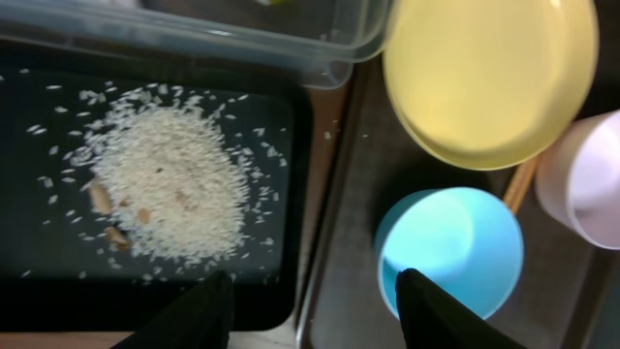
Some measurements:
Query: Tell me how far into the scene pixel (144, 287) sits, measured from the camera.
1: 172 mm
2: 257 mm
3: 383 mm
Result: 2: 257 mm
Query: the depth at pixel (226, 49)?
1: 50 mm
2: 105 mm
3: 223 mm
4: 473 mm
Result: 3: 223 mm
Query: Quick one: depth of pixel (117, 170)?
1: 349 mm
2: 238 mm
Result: 2: 238 mm
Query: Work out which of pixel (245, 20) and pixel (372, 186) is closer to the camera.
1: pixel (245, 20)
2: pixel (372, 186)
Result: 1: pixel (245, 20)
